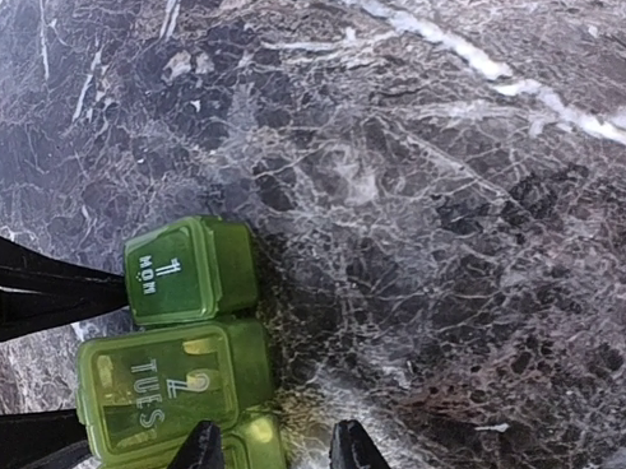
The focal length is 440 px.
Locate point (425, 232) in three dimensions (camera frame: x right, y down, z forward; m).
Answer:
(0.029, 0.000, 0.110)

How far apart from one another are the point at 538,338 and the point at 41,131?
10.12 inches

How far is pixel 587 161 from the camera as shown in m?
0.090

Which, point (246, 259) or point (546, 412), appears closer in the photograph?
point (546, 412)

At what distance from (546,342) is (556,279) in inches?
0.60

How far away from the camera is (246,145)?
0.139m

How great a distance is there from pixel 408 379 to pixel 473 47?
0.089 m

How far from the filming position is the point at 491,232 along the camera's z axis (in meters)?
0.102

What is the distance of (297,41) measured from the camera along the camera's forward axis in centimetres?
13.1

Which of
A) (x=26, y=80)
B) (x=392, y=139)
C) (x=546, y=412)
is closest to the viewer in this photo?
(x=546, y=412)

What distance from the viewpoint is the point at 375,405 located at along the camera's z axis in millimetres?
115

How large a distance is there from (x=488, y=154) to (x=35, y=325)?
176mm

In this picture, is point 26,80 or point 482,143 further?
point 26,80

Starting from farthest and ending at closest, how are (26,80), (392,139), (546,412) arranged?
(26,80) → (392,139) → (546,412)

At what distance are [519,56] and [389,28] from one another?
38 mm

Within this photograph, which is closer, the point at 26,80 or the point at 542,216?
the point at 542,216

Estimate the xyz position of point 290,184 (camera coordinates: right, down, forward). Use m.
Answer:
(-0.007, -0.015, 0.131)

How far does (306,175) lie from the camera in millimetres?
128

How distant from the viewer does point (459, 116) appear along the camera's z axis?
106 millimetres

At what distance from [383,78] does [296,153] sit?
34mm

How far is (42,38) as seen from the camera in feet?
0.742

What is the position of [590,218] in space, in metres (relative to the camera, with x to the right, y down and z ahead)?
(0.066, -0.003, 0.090)

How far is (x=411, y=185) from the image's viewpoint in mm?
112
